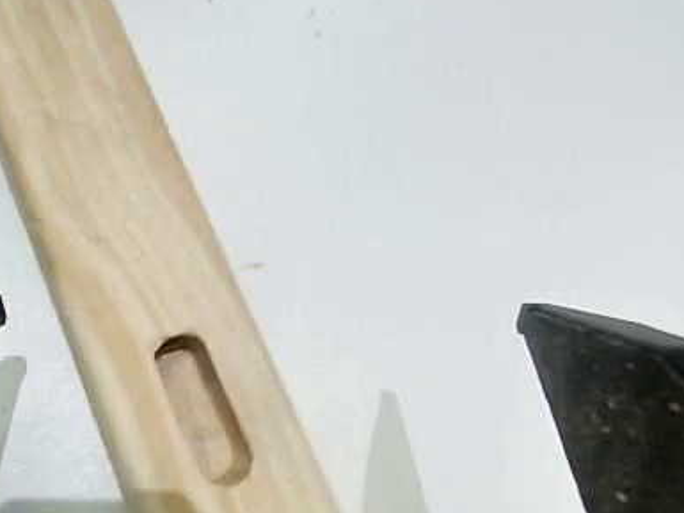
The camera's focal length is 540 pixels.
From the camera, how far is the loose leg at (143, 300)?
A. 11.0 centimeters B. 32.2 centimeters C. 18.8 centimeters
A
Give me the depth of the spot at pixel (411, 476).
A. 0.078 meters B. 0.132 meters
B
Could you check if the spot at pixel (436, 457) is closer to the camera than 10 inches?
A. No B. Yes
B
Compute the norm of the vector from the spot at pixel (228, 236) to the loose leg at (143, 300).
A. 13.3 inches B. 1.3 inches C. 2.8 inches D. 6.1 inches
B
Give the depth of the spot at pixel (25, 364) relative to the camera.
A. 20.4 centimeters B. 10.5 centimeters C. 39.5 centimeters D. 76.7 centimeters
B
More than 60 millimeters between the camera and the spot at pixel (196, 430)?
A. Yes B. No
A
